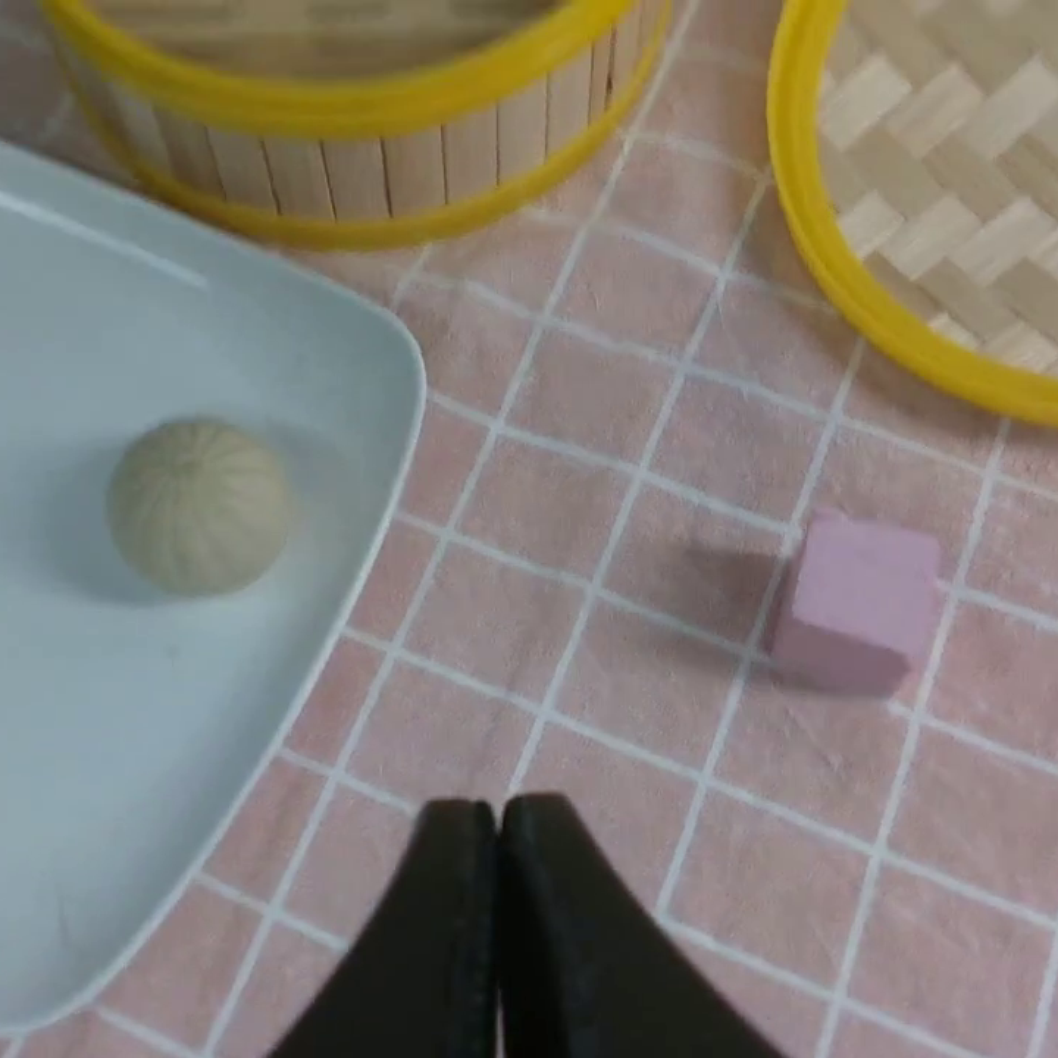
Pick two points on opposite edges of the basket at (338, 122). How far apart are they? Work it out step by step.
Physical size ≈ 17.8 cm
Opposite edges: (91, 124), (614, 124)
Size in pixels = 614 - 91 = 523 px
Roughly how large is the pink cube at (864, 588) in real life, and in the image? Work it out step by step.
Physical size ≈ 4.9 cm
Opposite edges: (837, 691), (882, 524)
Size in pixels = √((882 - 837)² + (691 - 524)²) = 173 px
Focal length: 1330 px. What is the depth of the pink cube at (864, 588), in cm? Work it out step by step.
Depth = focal length × physical size / size in pixels = 1330 × 4.9 / 173 = 37.7 cm
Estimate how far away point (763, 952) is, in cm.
35.3
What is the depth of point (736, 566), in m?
0.401
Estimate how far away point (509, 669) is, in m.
0.393
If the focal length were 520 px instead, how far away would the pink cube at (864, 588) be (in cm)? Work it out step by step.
Depth = focal length × physical size / size in pixels = 520 × 4.9 / 173 = 14.7 cm
